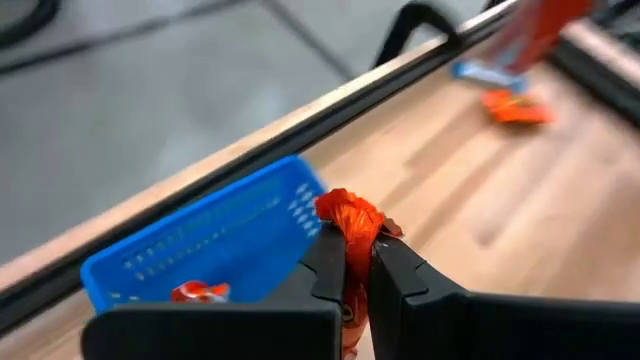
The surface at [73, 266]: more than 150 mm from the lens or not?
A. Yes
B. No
A.

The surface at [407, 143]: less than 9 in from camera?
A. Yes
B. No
B.

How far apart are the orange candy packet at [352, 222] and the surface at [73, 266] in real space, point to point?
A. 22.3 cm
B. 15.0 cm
A.

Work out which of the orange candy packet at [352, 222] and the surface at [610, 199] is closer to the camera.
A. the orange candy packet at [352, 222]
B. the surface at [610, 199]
A.

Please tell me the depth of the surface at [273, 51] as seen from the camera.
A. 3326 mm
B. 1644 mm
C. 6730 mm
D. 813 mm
B.

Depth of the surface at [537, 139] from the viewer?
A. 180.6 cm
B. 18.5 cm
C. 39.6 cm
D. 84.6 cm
C.

